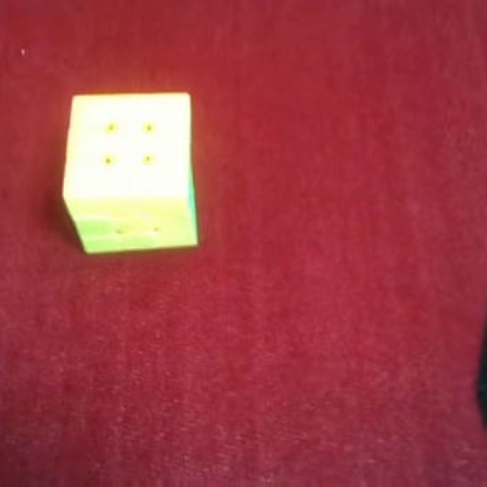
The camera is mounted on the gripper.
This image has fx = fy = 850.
gripper aperture needed for the cube at [126, 172], in cm? No need to be exact. Answer: It measures about 5 centimetres.
Tell me the distance between the camera and the cube at [126, 172]. Report lengths in cm. No need to be exact. Answer: Roughly 37 centimetres from the viewpoint.
